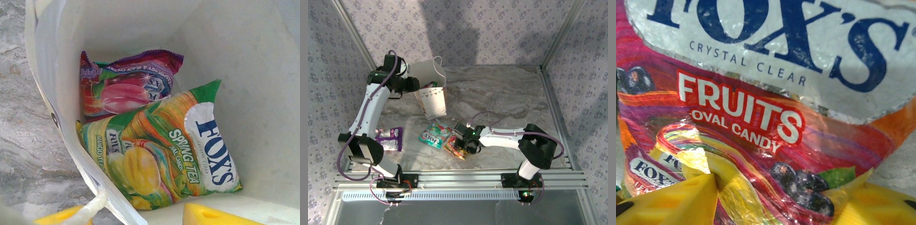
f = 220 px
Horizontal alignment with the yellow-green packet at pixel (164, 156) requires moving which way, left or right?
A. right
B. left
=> A
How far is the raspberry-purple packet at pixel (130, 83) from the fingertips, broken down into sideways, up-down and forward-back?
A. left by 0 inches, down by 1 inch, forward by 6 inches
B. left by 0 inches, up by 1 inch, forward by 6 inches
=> B
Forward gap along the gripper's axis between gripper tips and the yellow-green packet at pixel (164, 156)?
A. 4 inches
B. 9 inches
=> A
